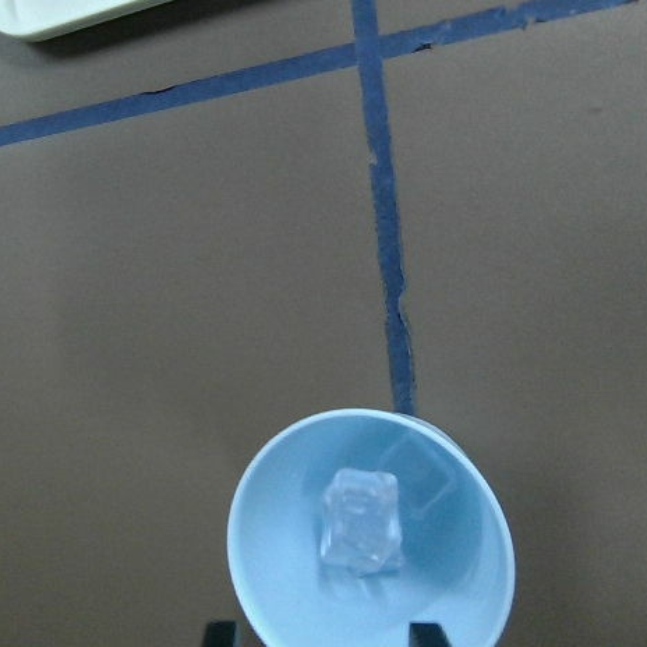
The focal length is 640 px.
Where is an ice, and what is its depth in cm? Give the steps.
Position in the image: (360, 501)
Edges: (361, 470), (361, 575)
Size in pixels = 575 - 470 = 105 px
Actual size: about 3.7 cm
Distance = focal length * actual size / size in pixels = 640 * 3.7 / 105 = 22.6 cm
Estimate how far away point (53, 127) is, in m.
0.31
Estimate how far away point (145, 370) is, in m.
0.29
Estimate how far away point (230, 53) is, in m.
0.28
